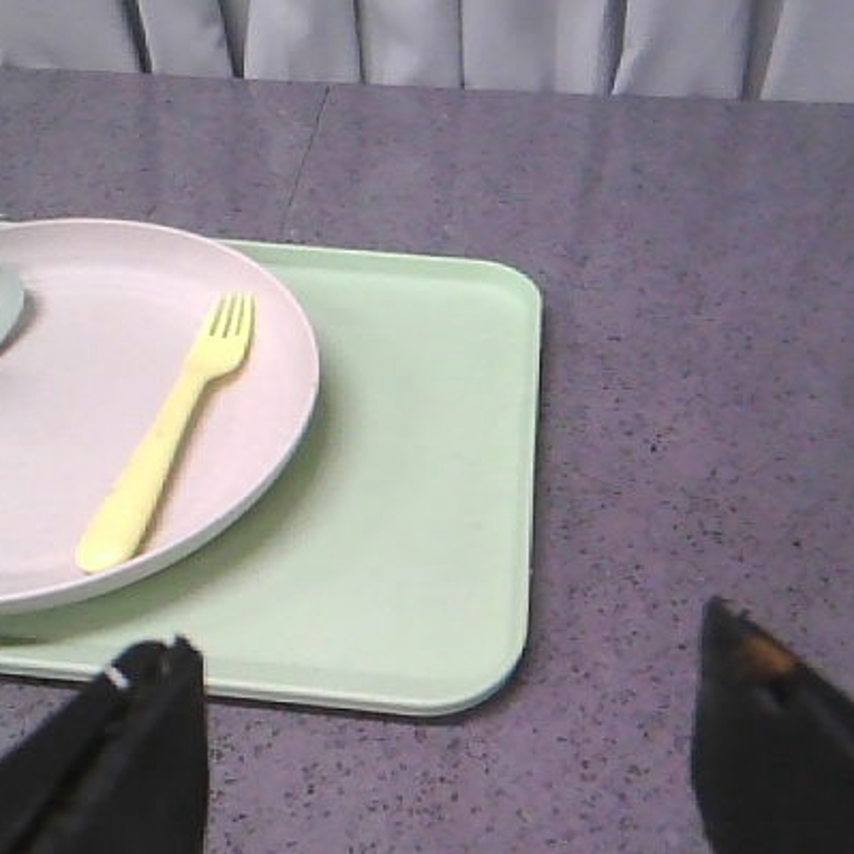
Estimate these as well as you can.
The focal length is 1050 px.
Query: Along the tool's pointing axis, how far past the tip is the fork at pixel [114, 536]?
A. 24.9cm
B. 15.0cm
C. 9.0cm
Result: A.
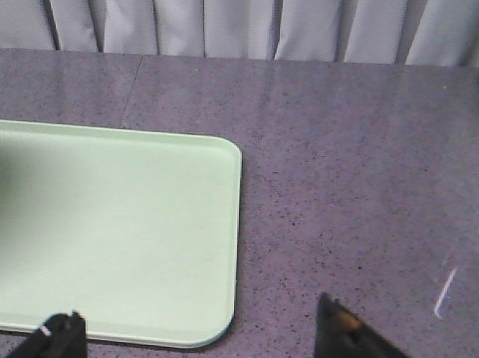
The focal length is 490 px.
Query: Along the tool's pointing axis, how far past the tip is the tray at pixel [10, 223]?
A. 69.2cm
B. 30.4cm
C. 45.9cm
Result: B.
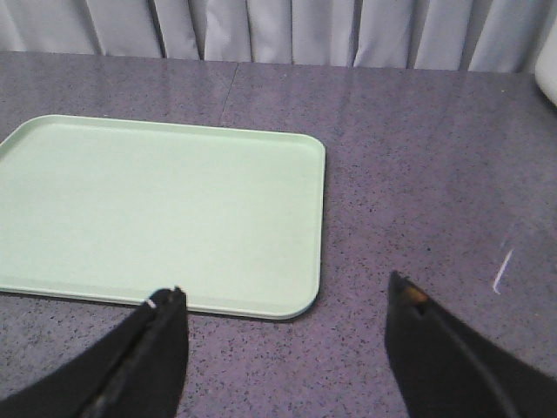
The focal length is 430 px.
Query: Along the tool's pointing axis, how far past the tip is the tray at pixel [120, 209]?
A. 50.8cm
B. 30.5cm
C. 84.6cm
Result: B.
